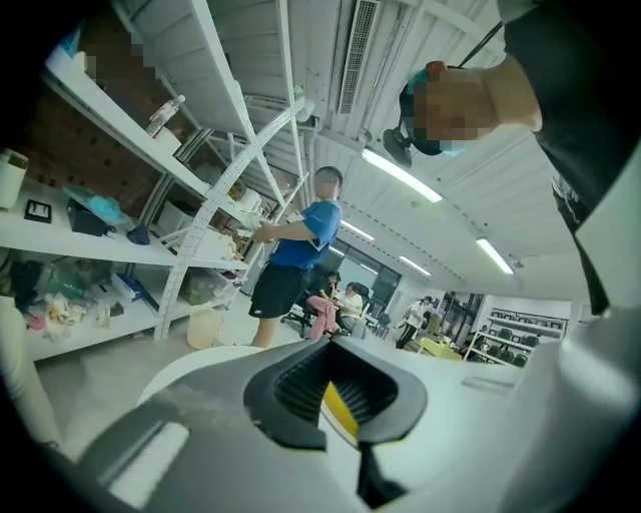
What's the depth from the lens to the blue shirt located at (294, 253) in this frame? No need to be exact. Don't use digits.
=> eighty-eight centimetres
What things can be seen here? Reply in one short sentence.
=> There are white shelves holding assorted items, a clear bottle, a pale bin, several people, ceiling lights and a dark gripper.
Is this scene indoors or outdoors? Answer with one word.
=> Indoors
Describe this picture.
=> A fisheye view from behind a dark gripper shows a cluttered indoor workspace, with one person standing at tall white shelves, another leaning in from the upper right, and more people in the background.
